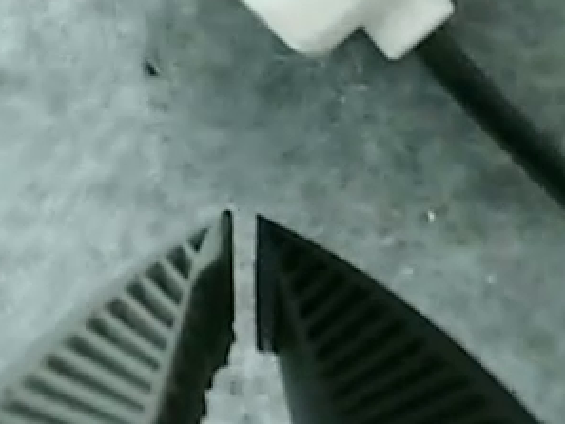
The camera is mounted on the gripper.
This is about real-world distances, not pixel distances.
Give me the direct distance from the spot at column 25, row 156 to the spot at column 508, row 364. Reply in plain English.
8.6 centimetres or so.
Guess how far the spot at column 113, row 396 is from the lens. Reply in plain English.
The camera is 9.5 centimetres from the spot at column 113, row 396.
What depth would a depth sensor at the camera report for the spot at column 166, row 54? Reply in plain English.
Close to 13.7 centimetres.
